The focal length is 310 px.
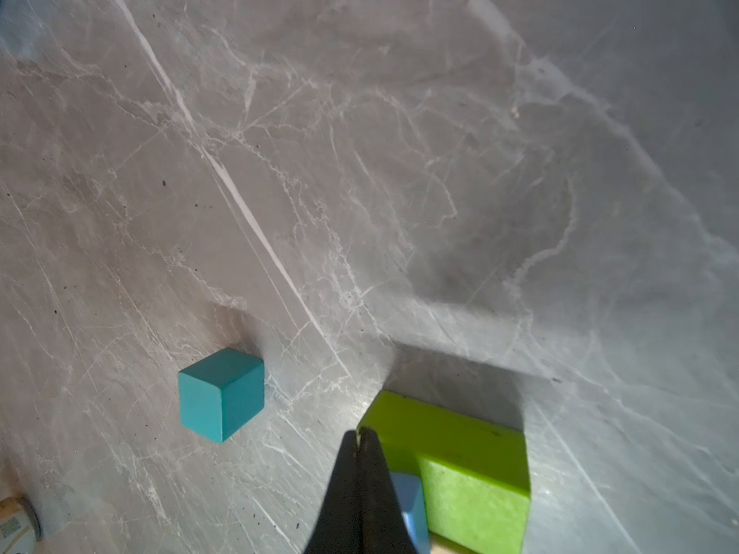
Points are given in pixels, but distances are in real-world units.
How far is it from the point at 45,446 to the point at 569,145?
49.0 cm

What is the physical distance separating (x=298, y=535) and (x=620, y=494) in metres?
0.17

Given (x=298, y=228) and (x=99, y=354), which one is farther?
(x=99, y=354)

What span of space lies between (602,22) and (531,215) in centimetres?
5.7

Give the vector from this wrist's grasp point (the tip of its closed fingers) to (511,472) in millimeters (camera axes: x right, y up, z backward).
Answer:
(51, -13, -11)

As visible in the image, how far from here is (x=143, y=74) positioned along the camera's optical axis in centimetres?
17.1

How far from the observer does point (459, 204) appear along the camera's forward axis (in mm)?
121

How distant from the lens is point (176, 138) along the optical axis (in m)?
0.17

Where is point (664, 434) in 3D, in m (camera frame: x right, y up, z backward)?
(0.099, -0.050, -0.109)

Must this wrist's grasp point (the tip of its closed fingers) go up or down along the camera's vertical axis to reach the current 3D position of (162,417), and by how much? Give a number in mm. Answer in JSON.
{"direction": "down", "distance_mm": 46}

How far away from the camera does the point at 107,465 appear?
0.27 metres

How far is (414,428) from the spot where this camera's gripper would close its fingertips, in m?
0.04

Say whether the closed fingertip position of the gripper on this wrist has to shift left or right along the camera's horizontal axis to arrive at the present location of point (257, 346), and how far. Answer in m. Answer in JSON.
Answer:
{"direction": "left", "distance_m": 0.059}

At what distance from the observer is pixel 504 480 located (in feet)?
0.34

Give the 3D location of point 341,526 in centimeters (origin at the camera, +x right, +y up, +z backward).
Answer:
(-0.6, -4.6, -6.2)

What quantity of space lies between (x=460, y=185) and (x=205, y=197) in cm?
13.5

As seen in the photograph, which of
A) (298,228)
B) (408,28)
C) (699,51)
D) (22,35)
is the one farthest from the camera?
(22,35)

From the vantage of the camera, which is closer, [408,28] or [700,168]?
[700,168]

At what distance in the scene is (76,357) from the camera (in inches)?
10.02

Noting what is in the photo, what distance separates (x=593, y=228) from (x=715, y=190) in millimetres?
30

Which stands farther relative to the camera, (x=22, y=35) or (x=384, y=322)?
(x=22, y=35)

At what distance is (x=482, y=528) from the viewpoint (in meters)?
0.11

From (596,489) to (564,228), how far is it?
92mm

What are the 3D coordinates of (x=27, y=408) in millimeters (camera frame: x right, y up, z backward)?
(-354, -127, -312)

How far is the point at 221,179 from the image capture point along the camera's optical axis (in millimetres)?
162

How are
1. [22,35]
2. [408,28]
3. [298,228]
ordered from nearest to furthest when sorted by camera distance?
[408,28], [298,228], [22,35]

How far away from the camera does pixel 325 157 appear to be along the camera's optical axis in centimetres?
13.8
